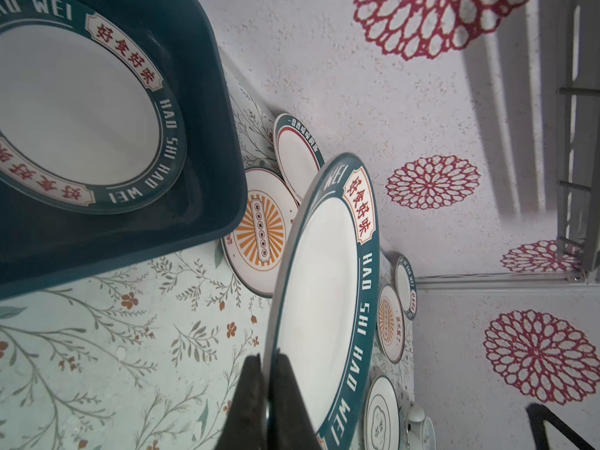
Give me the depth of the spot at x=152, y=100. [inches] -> 9.8
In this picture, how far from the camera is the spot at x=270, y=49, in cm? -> 39.5
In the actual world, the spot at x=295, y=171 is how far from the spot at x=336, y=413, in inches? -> 13.8
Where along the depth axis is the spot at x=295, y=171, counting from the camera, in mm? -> 462
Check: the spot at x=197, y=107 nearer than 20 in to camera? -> yes
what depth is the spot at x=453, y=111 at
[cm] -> 45.2
